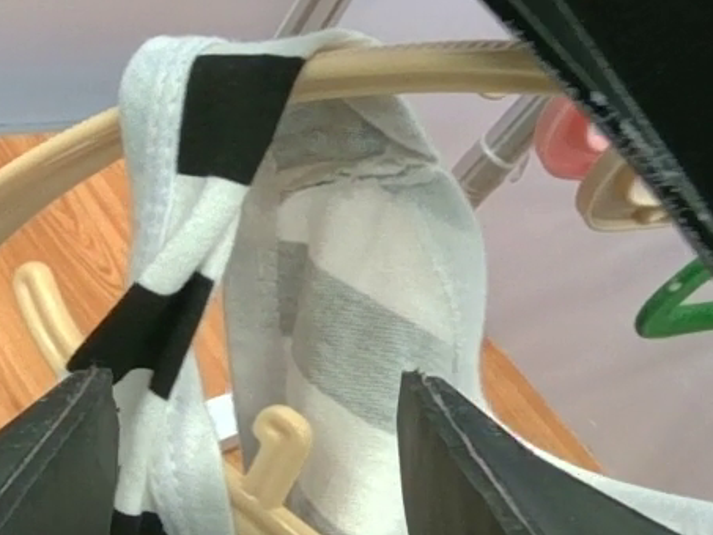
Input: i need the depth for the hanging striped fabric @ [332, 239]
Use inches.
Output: approx. 6.8 inches
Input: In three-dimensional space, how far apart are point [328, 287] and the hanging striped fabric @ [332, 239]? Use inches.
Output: approx. 0.3 inches
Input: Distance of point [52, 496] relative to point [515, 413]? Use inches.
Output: approx. 30.2 inches
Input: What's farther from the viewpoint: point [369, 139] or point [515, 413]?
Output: point [515, 413]
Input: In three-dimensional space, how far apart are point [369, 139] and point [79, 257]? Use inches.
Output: approx. 22.0 inches
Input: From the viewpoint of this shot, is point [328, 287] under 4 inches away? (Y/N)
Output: N
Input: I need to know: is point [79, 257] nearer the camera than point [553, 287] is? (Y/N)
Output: Y
